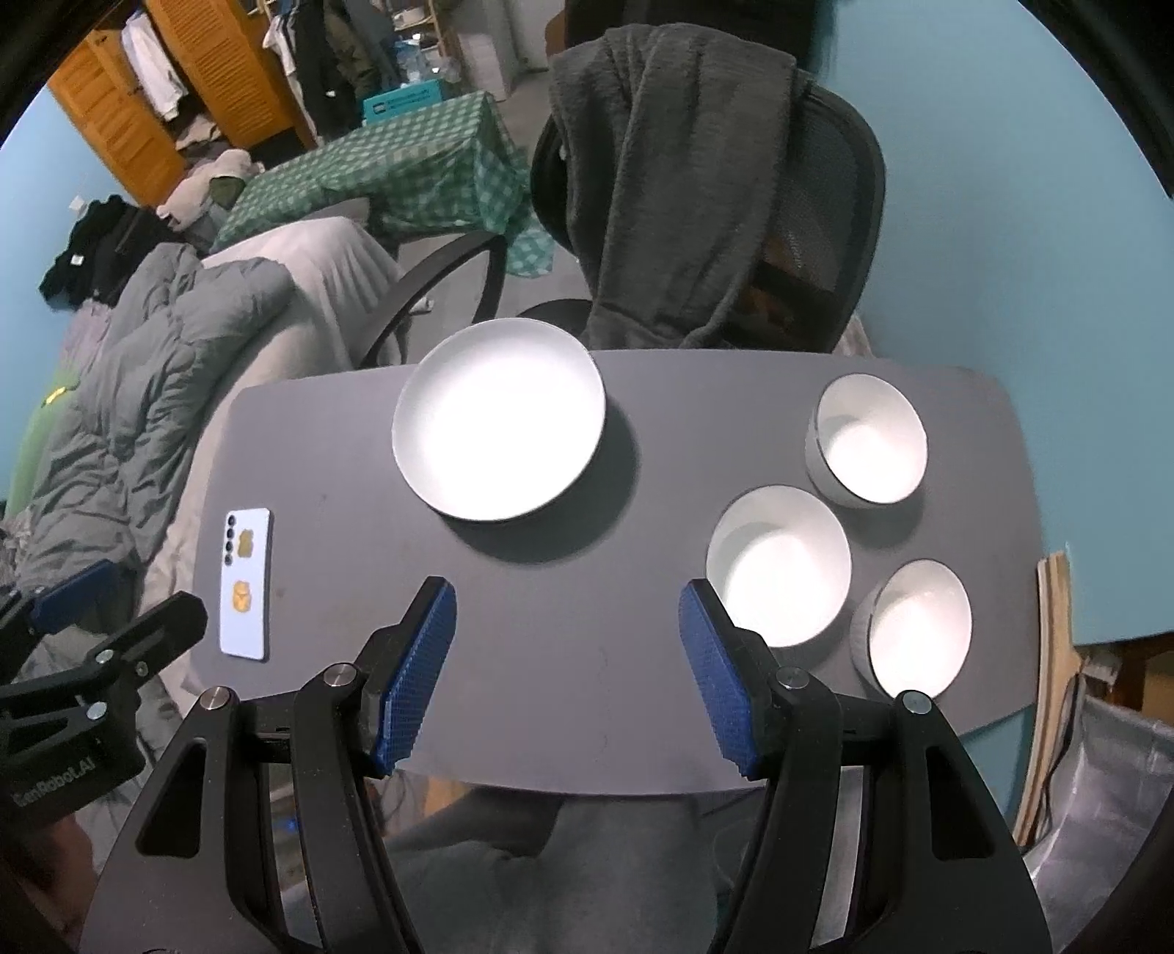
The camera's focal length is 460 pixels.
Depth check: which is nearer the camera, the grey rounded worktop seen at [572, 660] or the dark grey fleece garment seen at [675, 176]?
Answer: The grey rounded worktop
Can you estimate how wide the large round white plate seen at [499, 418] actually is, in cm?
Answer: 16.6 cm
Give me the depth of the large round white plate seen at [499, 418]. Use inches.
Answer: 13.9 in
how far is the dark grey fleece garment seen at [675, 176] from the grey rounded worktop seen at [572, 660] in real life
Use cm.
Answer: 47.3 cm
